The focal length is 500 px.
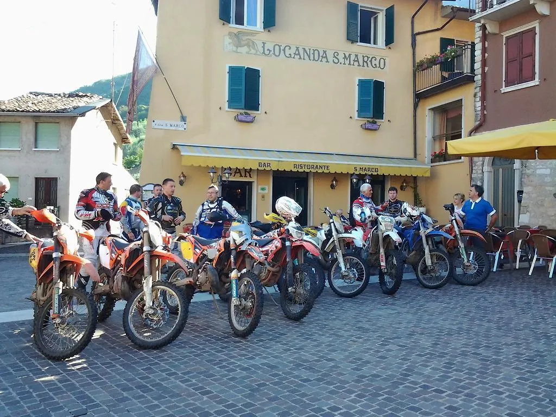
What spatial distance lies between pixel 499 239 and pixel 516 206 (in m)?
4.18

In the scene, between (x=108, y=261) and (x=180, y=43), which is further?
(x=180, y=43)

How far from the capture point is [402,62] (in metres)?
17.3

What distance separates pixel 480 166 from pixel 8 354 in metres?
13.0

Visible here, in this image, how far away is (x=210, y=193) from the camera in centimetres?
718

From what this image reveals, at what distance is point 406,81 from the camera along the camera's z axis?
17375 millimetres

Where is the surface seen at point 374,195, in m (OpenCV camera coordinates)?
(3.33, -0.46, 17.23)

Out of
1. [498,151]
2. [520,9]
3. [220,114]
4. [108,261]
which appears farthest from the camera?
[220,114]

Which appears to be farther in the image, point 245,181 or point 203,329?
point 245,181

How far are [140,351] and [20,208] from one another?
1.60 metres

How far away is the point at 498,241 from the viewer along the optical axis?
9500mm

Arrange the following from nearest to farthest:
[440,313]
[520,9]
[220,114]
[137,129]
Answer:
[440,313] → [520,9] → [220,114] → [137,129]

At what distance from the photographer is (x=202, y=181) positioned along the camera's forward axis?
1492cm

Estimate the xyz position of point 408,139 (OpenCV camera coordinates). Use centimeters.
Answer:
(454, -241, 1736)

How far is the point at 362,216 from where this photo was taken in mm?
7562

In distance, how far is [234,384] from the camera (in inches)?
147

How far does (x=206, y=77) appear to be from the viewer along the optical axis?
15.0m

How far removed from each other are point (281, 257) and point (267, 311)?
36.1 inches

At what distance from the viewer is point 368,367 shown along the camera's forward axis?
13.4 ft

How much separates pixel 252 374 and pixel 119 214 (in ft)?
10.7

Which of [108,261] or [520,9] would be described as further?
[520,9]

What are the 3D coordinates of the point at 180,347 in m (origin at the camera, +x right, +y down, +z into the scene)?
(-0.90, 1.29, 4.64)

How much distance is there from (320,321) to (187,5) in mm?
12198
